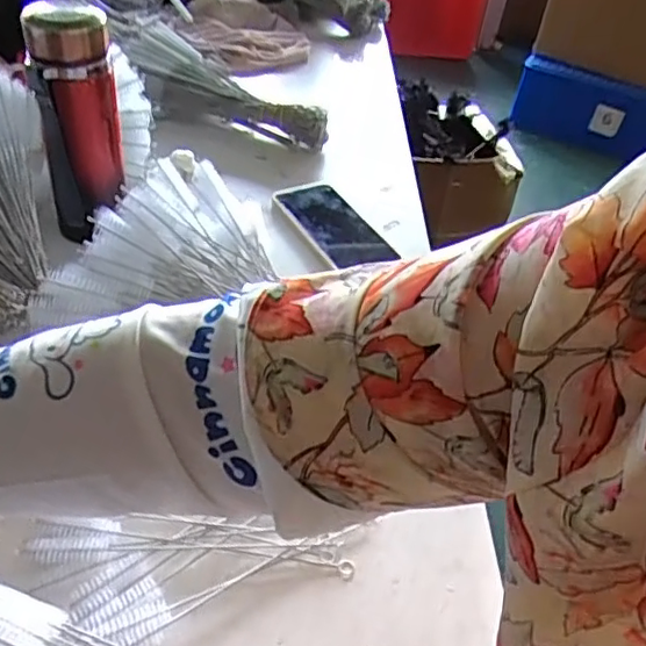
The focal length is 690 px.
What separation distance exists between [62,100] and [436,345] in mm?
489

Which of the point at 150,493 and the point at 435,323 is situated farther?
the point at 150,493

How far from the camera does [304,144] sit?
2.851 ft

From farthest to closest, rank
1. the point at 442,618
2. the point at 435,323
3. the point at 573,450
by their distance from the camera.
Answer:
the point at 442,618 → the point at 435,323 → the point at 573,450

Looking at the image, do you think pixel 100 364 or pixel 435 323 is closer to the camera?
pixel 435 323

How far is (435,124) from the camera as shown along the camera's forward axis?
5.106ft

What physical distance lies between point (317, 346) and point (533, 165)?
2.20 meters

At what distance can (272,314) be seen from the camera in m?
0.26

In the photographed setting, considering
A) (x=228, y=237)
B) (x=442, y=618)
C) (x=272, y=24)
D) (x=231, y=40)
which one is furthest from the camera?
(x=272, y=24)

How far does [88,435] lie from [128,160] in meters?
0.50

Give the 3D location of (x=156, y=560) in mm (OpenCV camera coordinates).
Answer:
(-106, 151, 438)

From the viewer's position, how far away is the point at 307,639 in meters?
0.42

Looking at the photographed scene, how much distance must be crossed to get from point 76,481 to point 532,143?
2.27 meters

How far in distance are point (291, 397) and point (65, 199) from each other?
47.2 cm

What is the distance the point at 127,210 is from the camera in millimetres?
572

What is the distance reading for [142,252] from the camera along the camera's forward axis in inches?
22.56

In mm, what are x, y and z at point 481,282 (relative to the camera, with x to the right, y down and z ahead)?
(52, -13, 225)

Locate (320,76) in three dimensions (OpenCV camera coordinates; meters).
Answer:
(-0.005, -0.390, 1.086)

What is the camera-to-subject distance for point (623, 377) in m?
0.19

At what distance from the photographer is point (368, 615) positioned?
43.4 cm

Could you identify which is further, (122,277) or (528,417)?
(122,277)

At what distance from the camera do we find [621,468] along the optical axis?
0.19 m

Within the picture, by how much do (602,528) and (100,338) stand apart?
0.20 meters
